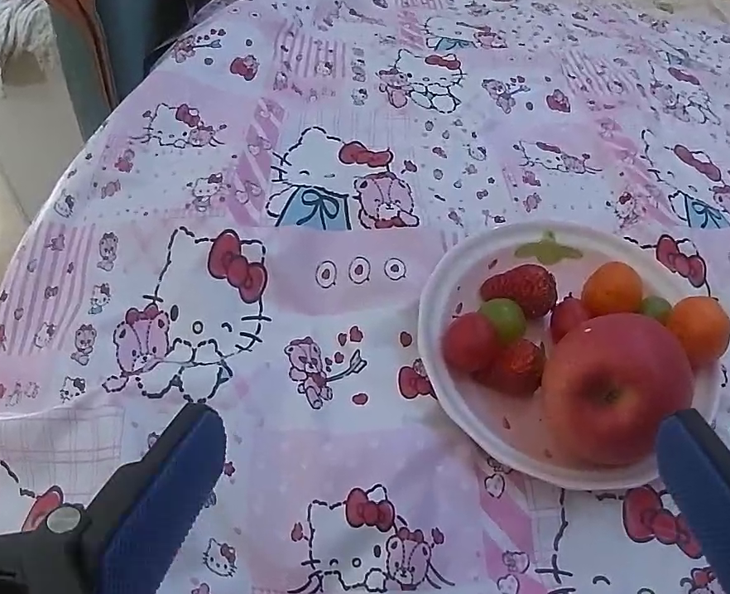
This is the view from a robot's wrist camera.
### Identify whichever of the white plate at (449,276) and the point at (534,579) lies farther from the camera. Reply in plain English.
The white plate at (449,276).

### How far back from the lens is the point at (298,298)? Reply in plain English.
330 mm or so.

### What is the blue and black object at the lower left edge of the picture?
A gripper finger

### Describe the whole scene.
A round white plate of fruit, including a large red apple, strawberries and small orange and green fruits, sits on a table toward the right. The table is covered with a pink and white cloth printed with cartoon cats wearing red bows, teddy bears and hearts. Two blue-padded gripper fingers reach in from the lower corners.

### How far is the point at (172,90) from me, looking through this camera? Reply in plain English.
About 403 mm from the camera.

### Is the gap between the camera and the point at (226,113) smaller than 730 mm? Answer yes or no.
Yes

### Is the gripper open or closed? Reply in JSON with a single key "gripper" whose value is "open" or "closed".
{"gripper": "open"}

